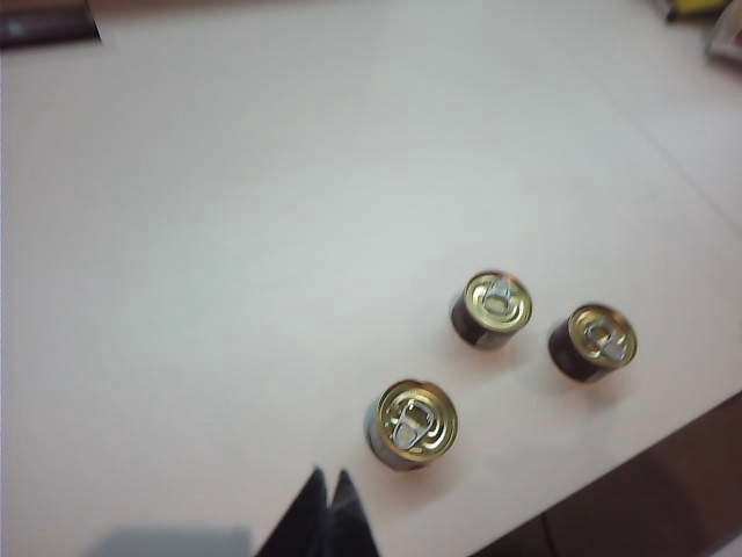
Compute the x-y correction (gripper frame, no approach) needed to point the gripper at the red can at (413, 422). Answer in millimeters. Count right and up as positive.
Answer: [28, -165]
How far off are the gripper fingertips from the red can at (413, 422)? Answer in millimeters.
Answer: 251
